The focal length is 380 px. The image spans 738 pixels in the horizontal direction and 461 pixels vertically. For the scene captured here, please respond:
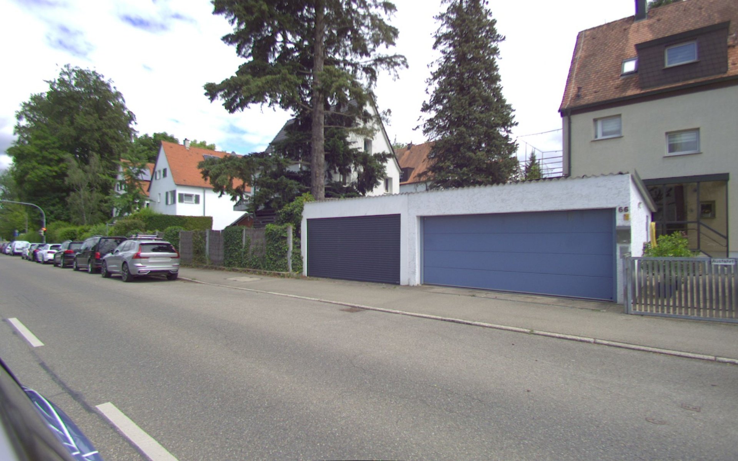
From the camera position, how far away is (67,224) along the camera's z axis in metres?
50.6

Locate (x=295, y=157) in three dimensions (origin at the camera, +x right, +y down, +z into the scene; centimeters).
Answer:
(-375, -385, 2115)

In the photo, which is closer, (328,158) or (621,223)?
(621,223)

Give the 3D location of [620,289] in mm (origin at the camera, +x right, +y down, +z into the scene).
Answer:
(5975, 1366, 8895)

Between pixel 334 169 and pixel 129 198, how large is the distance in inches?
1142

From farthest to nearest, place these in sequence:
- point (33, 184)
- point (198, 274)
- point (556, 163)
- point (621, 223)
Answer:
point (33, 184) > point (198, 274) > point (556, 163) > point (621, 223)

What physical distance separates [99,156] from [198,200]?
24.8m

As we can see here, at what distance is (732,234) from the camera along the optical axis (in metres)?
12.8

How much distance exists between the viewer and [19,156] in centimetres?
5790

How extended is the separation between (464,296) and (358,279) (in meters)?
4.50

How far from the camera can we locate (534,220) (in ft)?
33.7

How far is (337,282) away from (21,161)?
5566 cm

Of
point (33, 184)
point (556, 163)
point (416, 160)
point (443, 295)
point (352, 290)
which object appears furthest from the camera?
point (33, 184)

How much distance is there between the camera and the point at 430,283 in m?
12.3

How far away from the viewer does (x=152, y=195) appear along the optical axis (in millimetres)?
42831

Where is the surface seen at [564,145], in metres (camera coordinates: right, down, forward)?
(8.50, -3.43, 16.18)

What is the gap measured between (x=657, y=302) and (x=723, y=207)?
7187 millimetres

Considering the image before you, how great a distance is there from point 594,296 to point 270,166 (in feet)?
49.8

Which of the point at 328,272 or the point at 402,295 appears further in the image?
the point at 328,272

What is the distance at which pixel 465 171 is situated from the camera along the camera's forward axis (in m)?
19.5

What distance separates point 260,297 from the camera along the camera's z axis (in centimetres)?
1191

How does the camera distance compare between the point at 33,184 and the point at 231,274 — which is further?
the point at 33,184

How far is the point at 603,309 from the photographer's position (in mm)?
8689
